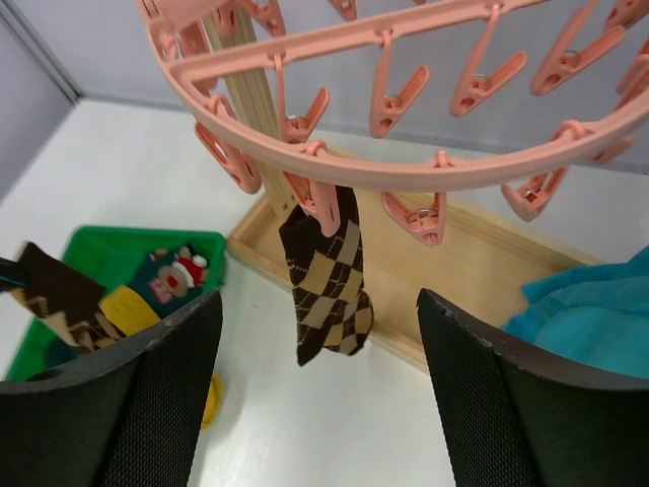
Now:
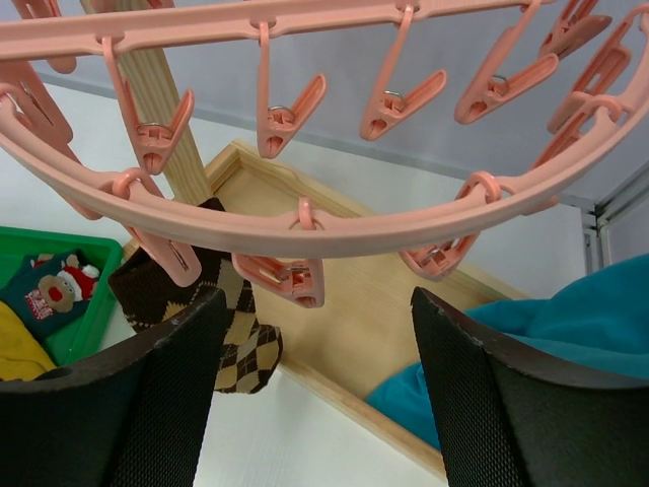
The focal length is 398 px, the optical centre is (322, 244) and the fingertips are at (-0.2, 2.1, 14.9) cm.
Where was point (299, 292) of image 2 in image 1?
[427, 229]
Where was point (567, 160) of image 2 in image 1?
[639, 106]
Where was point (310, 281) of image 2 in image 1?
[437, 219]
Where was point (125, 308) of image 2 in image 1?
[287, 253]
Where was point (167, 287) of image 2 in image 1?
[317, 239]
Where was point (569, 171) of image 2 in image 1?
[641, 112]
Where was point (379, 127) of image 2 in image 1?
[468, 104]
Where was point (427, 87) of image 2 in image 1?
[508, 67]
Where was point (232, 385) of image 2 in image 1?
[338, 343]
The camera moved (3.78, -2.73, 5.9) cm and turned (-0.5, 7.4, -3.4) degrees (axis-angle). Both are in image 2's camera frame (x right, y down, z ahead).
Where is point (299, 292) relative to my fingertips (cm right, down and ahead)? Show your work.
Match in image 1: (427, 229)
Lens distortion: small
With the camera's turn undone = (427, 229) rotated by (0.5, -7.4, 3.4) degrees = (374, 231)
Shift in x = 374 - 299 = 75 px
Pixels from centre = 374 - 322 = 52 px
Depth = (focal length × move right - pixels from centre × move ahead) / shift = (398 × 3.78 - 52 × 5.9) / 75 = (1504.44 - 306.8) / 75 = 1197.64 / 75 = 16.0 cm
Right of the camera = (x - centre x) × depth / focal length = (299 - 322) × 16.0 / 398 = -0.9 cm
Down from the camera = (y - centre y) × depth / focal length = (292 - 244) × 16.0 / 398 = 1.9 cm
Offset = (right, down, depth) - fingertips = (-0.9, 1.9, 16.0) - (-0.2, 2.1, 14.9) = (-0.7, -0.2, 1.1) cm
If I closed now, would that point be between the fingertips? maybe
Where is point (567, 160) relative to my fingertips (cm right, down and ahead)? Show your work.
Match in image 1: (639, 106)
Lens distortion: small
With the camera's turn undone = (639, 106) rotated by (0.5, -7.4, 3.4) degrees = (570, 130)
Shift in y = 130 - 160 = -30 px
Pixels from centre = 130 - 244 = -114 px
Depth = (focal length × move down - pixels from centre × move ahead) / shift = (398 × (-2.73) - (-114) × 5.9) / (-30) = (-1086.54 - (-672.6)) / (-30) = -413.94 / (-30) = 13.8 cm
Right of the camera ≈ 8.6 cm
Down from the camera ≈ -3.0 cm
Offset = (right, down, depth) - fingertips = (8.6, -3.0, 13.8) - (-0.2, 2.1, 14.9) = (8.8, -5.1, -1.1) cm
If I closed now, would that point be between the fingertips? no
